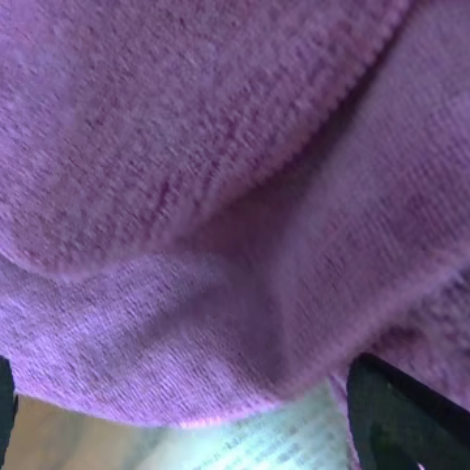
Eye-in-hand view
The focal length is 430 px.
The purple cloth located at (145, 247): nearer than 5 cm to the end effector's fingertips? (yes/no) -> yes
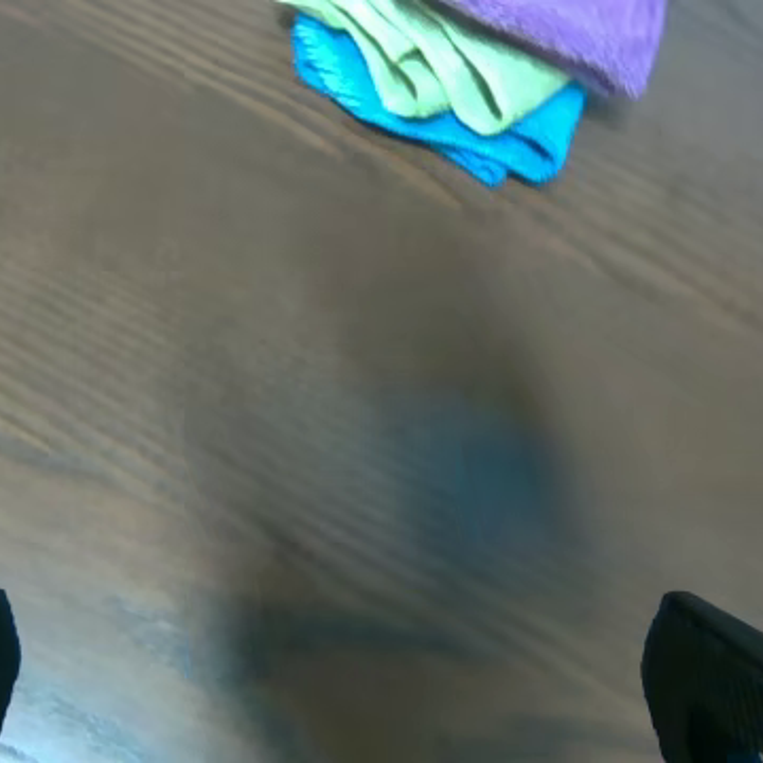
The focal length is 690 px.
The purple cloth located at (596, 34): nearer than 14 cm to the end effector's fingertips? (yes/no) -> no
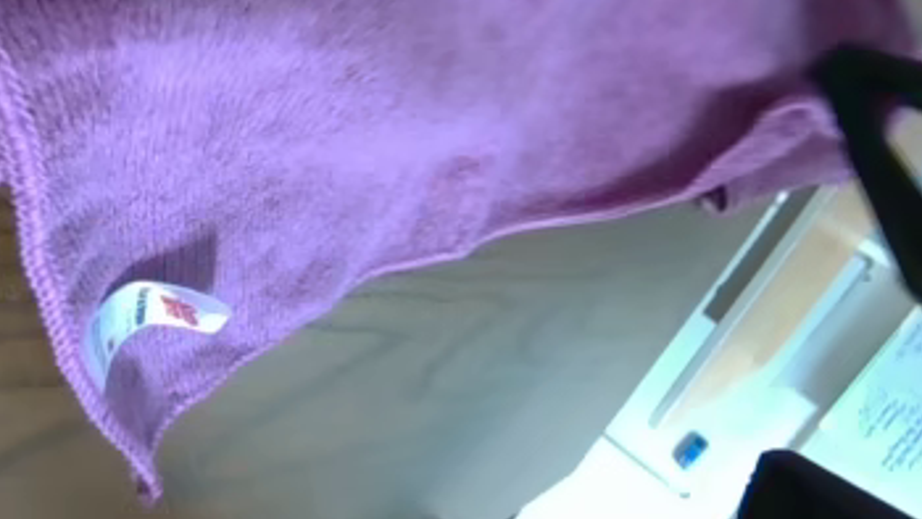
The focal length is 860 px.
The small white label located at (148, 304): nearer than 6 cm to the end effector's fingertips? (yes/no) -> no
